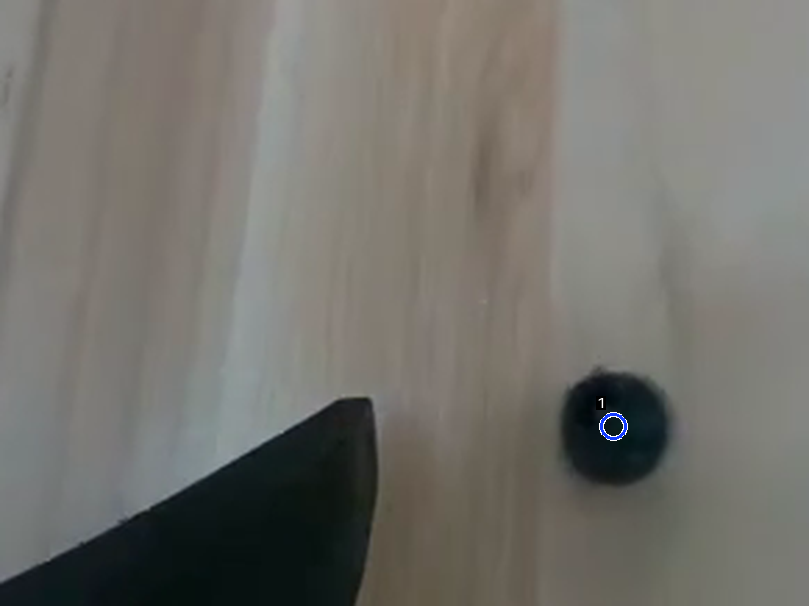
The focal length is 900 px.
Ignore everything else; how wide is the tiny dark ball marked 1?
1.5 centimeters
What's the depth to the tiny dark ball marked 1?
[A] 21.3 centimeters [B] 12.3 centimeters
B
